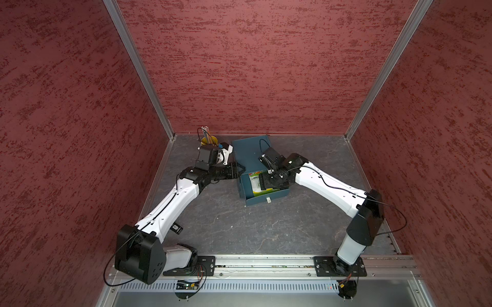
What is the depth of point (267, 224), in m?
0.867
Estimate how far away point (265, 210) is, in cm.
90.7
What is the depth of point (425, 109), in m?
0.724
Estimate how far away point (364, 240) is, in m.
0.474
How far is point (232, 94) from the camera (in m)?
1.035
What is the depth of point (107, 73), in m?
0.718
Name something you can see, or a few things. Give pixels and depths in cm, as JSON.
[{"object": "yellow pencil cup", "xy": [212, 139], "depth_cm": 107.9}]
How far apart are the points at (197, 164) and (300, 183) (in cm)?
34.2
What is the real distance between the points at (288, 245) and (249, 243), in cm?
17.0
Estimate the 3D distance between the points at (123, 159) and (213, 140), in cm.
44.7
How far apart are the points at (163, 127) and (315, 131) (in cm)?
99.7
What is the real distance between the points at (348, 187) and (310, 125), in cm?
78.8
